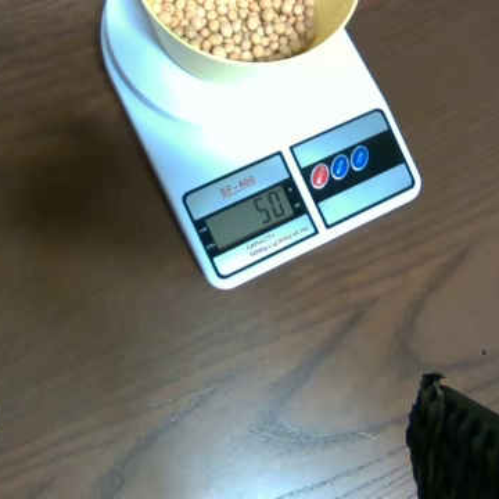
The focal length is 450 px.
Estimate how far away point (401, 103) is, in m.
0.311
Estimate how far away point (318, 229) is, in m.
0.274
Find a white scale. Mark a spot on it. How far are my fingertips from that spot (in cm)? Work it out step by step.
Where the fingertips would meet: at (201, 409), depth: about 9.5 cm
White scale: at (280, 158), depth: about 27.4 cm
Ahead = object depth - fingertip depth = 27.4 - 9.5 = 17.9 cm
Right of the fingertips: about 4.6 cm
Down from the fingertips: about -8.9 cm
Total distance = sqrt(ahead^2 + right^2 + down^2) = sqrt(17.9^2 + 4.6^2 + (-8.9)^2) = 20.5 cm
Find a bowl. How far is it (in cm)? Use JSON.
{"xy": [216, 69], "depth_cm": 22.7}
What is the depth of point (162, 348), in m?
0.270
